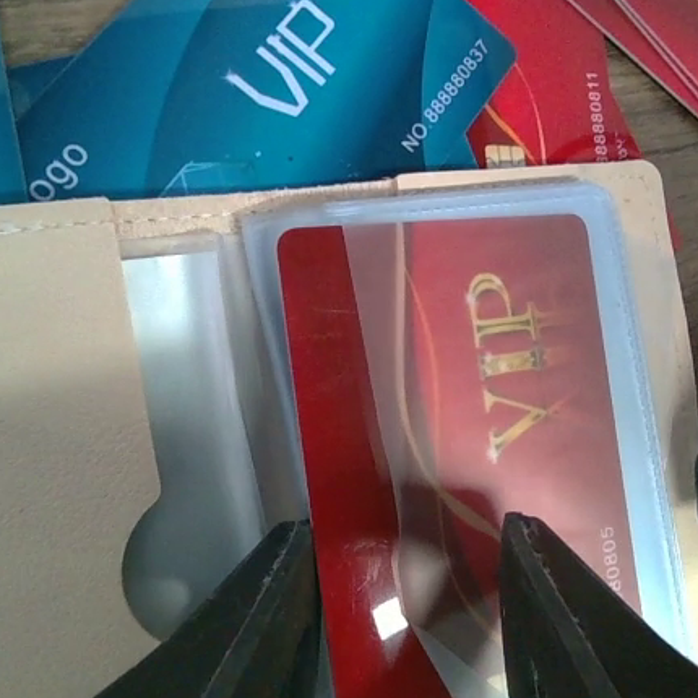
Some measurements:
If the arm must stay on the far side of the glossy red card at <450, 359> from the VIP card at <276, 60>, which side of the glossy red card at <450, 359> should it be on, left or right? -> right
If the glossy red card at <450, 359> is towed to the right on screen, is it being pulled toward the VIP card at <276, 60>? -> no
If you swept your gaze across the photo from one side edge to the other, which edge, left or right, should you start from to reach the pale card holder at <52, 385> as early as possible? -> left
